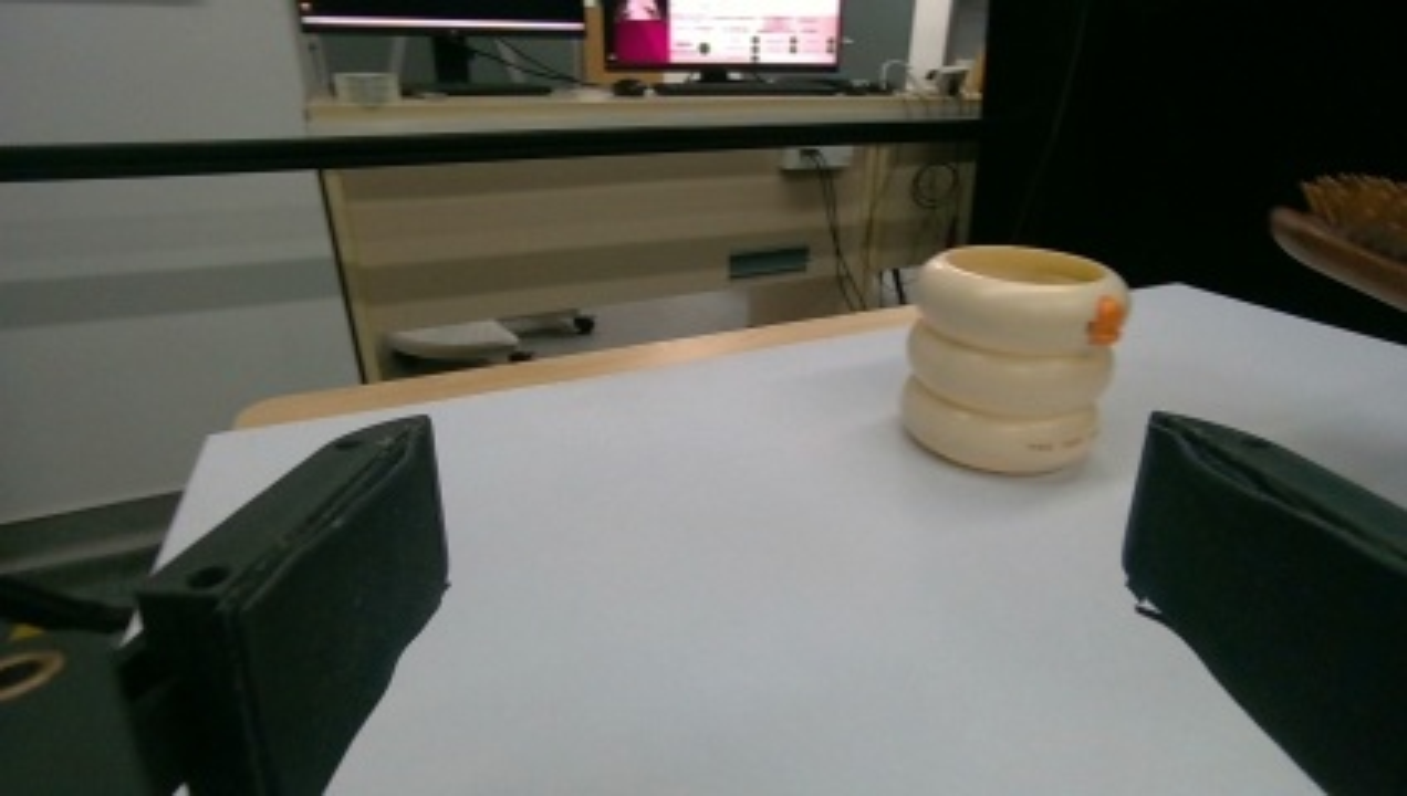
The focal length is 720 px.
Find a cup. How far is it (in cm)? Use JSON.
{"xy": [1007, 356], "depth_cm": 34.3}
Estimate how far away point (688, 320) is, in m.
2.387
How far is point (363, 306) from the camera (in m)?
1.380
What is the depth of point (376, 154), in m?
1.011
